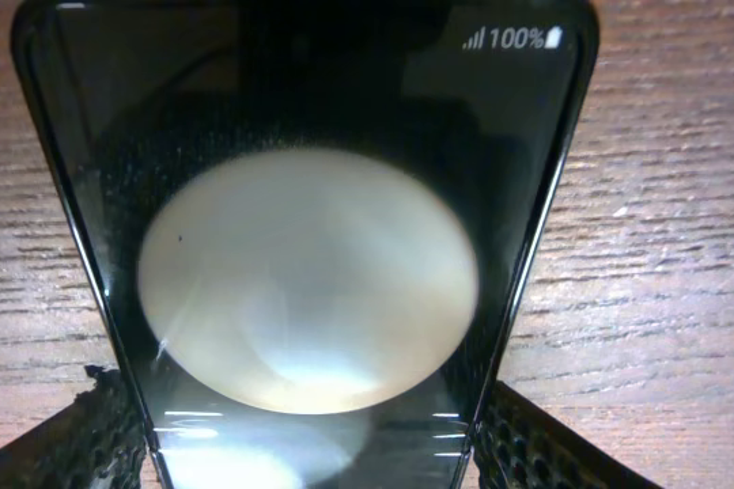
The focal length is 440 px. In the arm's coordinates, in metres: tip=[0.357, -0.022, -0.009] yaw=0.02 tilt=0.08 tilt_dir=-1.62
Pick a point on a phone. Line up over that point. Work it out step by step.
Phone: pixel (432, 86)
Where the gripper would land: (312, 400)
Gap right in the picture ~ 0.016 m
Gap up in the picture ~ 0.067 m
Picture right, in the arm's axes = (cos(yaw), sin(yaw)) = (cos(0.02), sin(0.02)) = (1.000, 0.020)
Picture up, in the arm's axes = (-sin(yaw), cos(yaw)) = (-0.020, 1.000)
Move = gap right * picture right + gap up * picture up = 0.016 * (1.000, 0.020) + 0.067 * (-0.020, 1.000) = (0.015, 0.067) m
Target = tip + move = (0.357, -0.022) + (0.015, 0.067) = (0.372, 0.045) m
Length of the move = sqrt(0.015**2 + 0.067**2) = 0.069 m
Already lined up (within 0.02 m)? 0.069 >= 0.02, so no
